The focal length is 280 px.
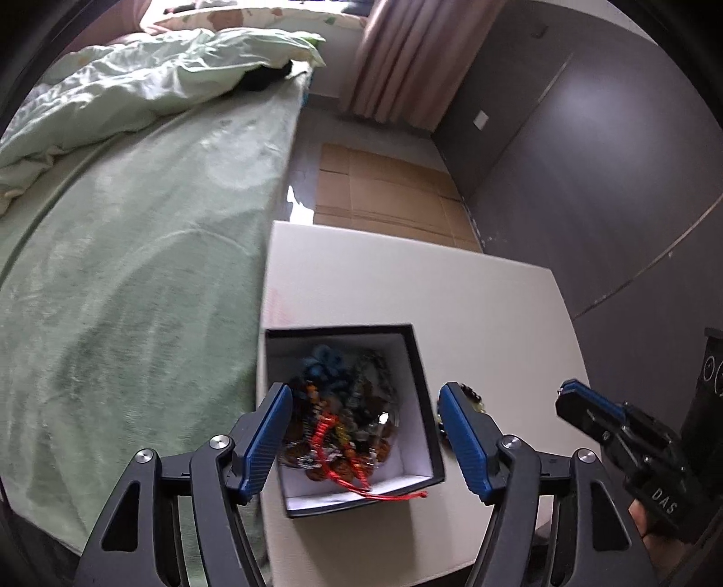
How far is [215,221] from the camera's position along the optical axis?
254 mm

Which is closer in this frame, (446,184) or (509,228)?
(509,228)

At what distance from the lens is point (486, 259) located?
353mm

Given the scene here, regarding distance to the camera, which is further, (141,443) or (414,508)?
(414,508)

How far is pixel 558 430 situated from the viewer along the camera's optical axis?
26.2cm

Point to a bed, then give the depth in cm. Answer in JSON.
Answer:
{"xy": [135, 253], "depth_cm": 20.6}

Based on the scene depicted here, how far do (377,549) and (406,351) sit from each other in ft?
0.540

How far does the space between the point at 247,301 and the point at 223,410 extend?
9.9 centimetres

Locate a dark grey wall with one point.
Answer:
(610, 172)

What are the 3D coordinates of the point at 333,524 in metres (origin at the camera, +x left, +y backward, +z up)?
(0.022, -0.165, -0.159)

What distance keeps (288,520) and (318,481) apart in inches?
1.63

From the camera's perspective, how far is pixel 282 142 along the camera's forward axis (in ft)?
1.268

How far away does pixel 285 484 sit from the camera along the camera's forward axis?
165 mm

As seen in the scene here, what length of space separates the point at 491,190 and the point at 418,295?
3.298 ft

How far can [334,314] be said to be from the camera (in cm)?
24.9

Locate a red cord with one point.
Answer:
(335,477)

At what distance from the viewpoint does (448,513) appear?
0.191 metres

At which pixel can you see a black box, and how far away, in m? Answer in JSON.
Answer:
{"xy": [420, 389], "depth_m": 0.185}

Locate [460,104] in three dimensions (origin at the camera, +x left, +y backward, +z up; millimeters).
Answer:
(-535, -1146, 1162)

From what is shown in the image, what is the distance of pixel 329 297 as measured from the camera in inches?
10.05

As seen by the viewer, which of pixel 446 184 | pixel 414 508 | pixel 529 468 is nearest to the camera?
pixel 529 468
